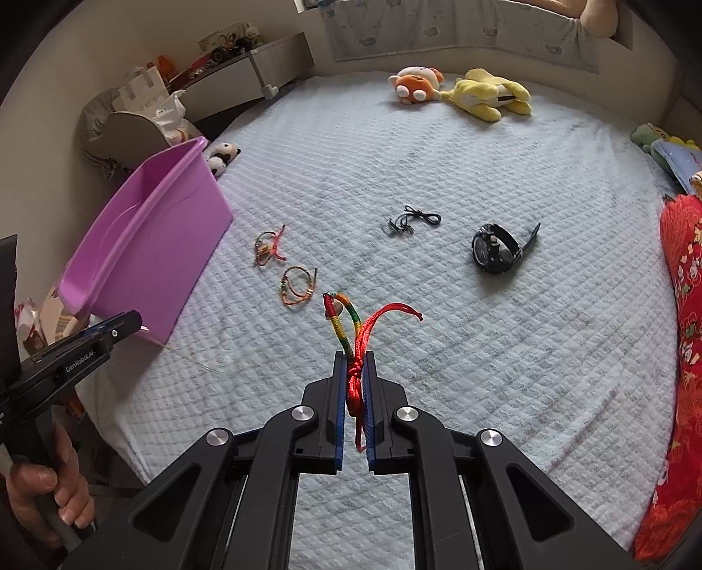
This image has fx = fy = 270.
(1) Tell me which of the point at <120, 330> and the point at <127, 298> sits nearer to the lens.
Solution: point at <120, 330>
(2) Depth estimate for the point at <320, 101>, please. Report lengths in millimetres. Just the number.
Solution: 744
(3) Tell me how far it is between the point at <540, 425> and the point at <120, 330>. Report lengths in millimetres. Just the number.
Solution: 419
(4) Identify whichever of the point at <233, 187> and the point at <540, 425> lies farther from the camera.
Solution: point at <233, 187>
